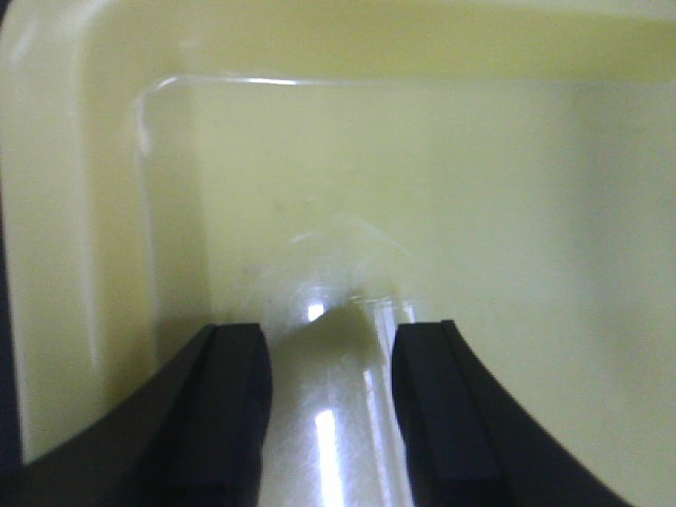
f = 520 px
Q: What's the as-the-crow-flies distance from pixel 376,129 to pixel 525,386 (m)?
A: It's about 0.097 m.
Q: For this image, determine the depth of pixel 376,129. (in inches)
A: Pixel 376,129 sits about 6.2 in away.
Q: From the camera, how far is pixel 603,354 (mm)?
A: That's 180 mm.
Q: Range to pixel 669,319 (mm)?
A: Looks like 191 mm.
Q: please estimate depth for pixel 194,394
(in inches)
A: 3.5 in from the camera.
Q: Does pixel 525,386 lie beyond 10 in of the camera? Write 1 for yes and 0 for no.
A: 0
